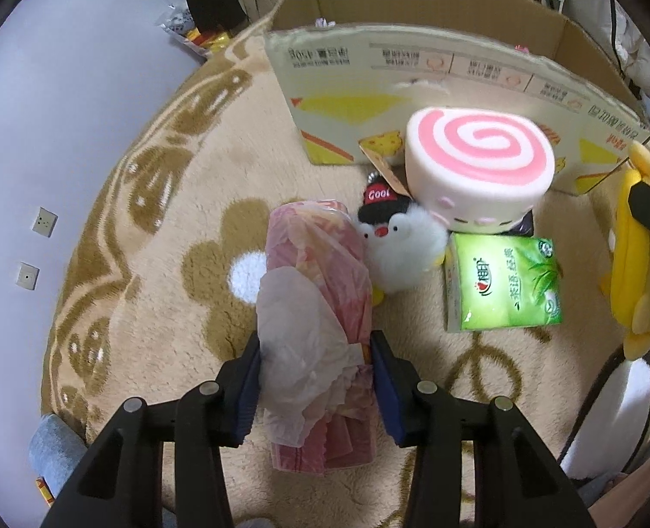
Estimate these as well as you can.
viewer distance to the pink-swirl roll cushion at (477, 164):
9.6 centimeters
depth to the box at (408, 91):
10.4 centimeters
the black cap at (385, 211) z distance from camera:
14.0 centimeters
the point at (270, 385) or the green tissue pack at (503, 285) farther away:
the green tissue pack at (503, 285)
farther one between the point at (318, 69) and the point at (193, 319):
the point at (193, 319)
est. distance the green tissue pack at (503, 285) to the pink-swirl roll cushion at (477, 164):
6.4 centimeters
